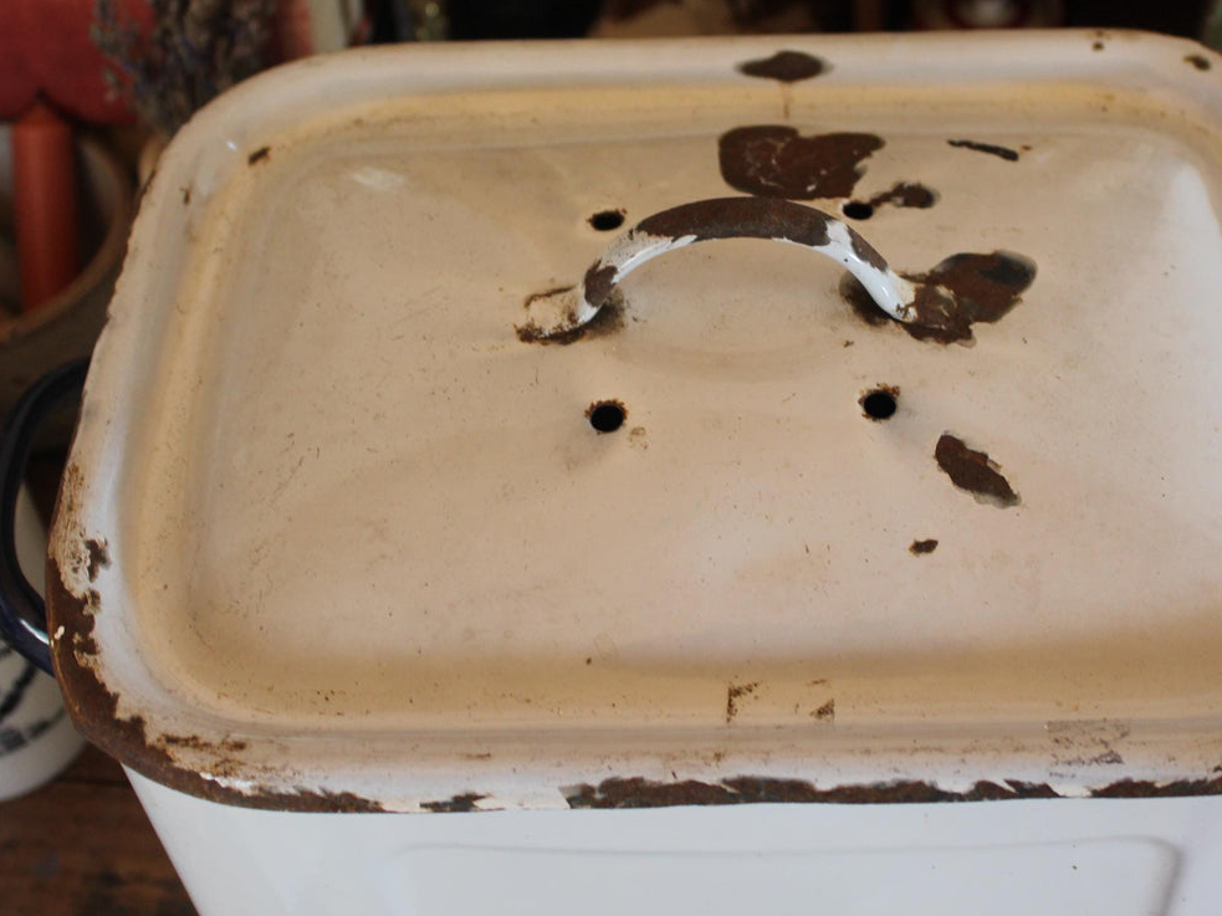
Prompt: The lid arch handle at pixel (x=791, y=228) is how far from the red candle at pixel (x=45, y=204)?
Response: about 33.9 cm

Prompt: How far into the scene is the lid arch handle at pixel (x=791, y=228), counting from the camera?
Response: about 56.4 cm

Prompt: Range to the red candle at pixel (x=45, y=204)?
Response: about 79.6 cm

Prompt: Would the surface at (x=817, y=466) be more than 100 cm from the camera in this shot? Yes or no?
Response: no

